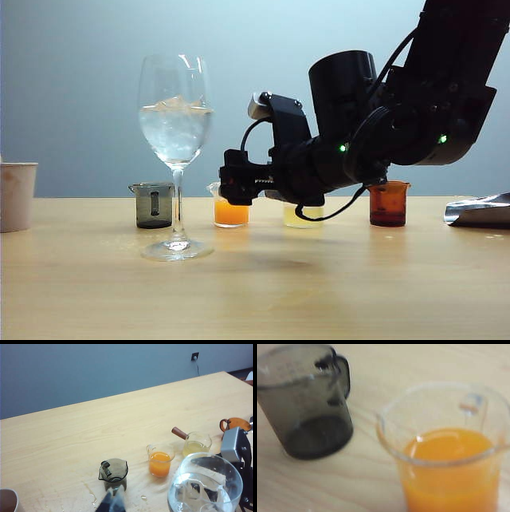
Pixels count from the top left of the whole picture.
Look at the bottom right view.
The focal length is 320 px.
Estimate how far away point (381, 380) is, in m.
0.292
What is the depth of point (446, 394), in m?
0.263
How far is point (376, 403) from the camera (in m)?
0.264
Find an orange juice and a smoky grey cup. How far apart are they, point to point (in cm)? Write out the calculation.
Orange juice: at (449, 479), depth ≈ 13.5 cm
Smoky grey cup: at (303, 399), depth ≈ 18.6 cm
Offset in the image plane ≈ 9.0 cm
Depth offset = 18.6 − 13.5 = 5.1 cm
Distance = √(offset in the image plane² + depth offset²) = √(9.0² + 5.1²) = 10.3 cm
